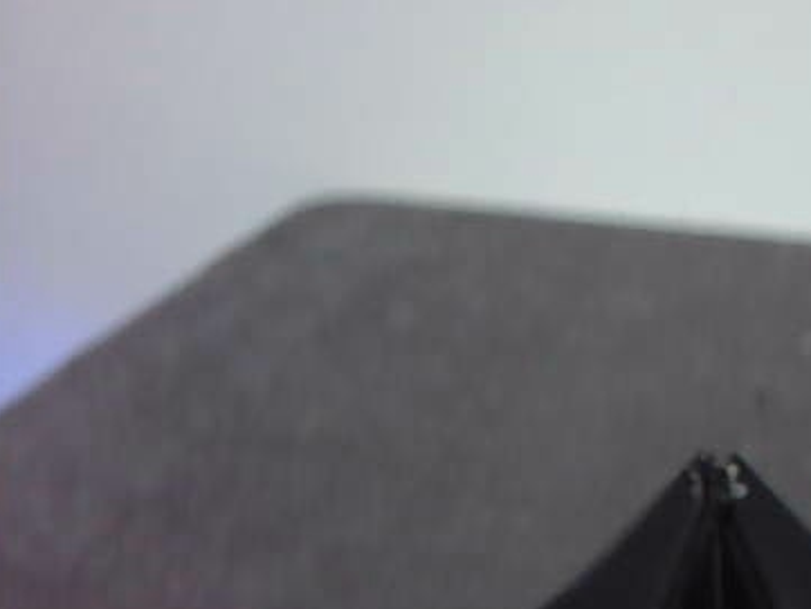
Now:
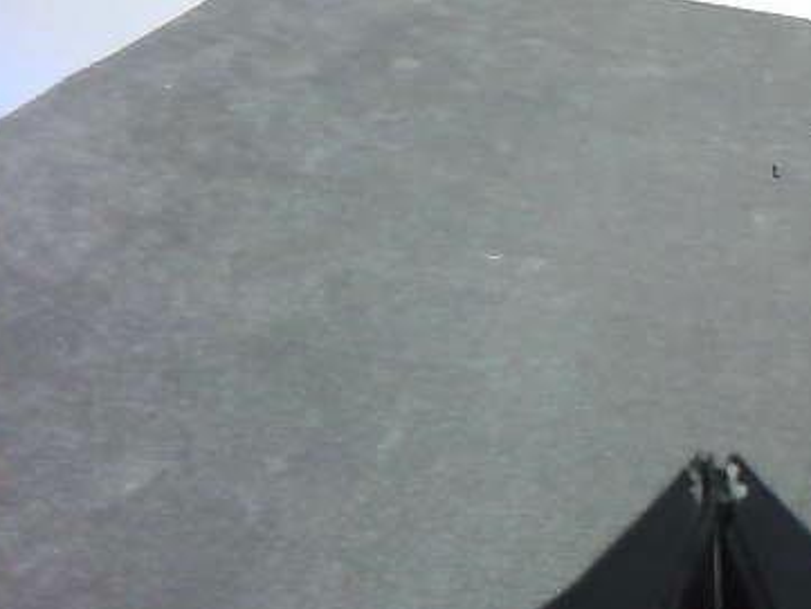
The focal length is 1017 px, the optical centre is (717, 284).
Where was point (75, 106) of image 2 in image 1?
[79, 383]
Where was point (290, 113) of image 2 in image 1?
[288, 375]
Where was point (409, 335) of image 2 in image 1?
out of view
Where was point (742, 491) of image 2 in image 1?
on the gripper
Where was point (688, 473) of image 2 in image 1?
on the gripper
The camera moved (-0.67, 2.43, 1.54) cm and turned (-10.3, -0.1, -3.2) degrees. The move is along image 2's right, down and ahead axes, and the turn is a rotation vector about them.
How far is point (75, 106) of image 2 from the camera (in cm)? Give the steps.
Match in image 1: (79, 383)
Lens distortion: small
Corrected for the turn = (79, 383) rotated by (10.3, 0.1, 3.2) degrees = (81, 164)
Parallax in y = 164 - 106 = 58 px
Pixels from centre = 164 - 284 = -120 px
Depth = (focal length * move down - pixels from centre * move ahead) / parallax = (1017 * 2.43 - (-120) * 1.54) / 58 = (2471.31 - (-184.8)) / 58 = 2656.11 / 58 = 45.8 cm
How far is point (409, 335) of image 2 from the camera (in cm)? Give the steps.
Match in image 1: out of view, so can't triangulate
Depth: about 35.6 cm
